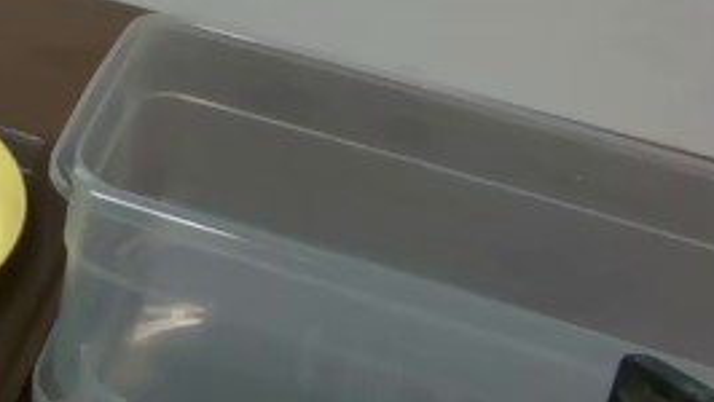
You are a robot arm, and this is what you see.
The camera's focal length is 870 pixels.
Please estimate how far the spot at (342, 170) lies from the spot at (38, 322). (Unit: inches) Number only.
5.6
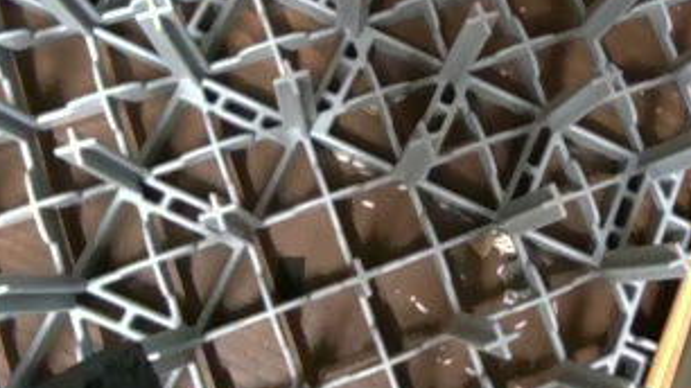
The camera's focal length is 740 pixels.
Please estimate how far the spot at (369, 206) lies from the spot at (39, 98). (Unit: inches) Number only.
6.1
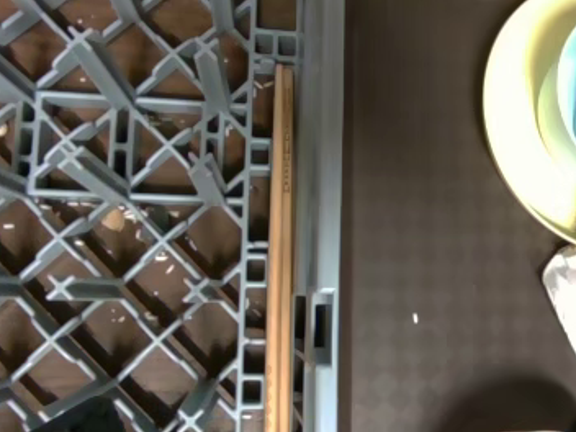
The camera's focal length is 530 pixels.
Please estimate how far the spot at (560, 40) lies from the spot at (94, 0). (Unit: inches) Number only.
11.5
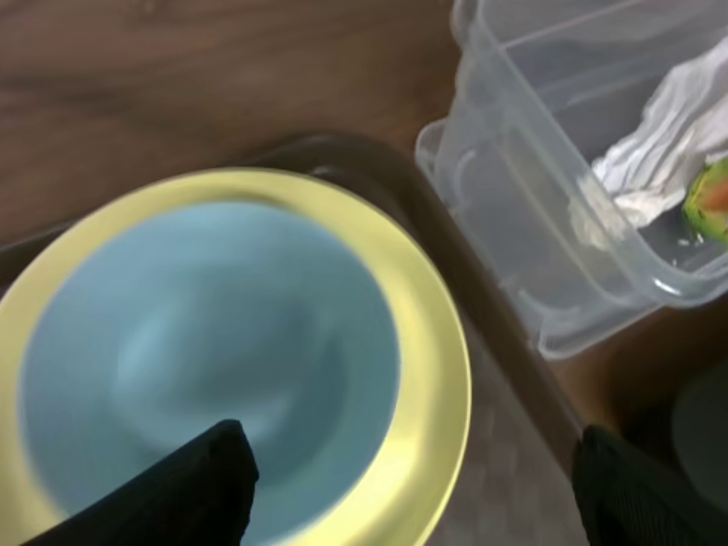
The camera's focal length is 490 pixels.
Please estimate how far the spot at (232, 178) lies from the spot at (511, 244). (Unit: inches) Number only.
5.4
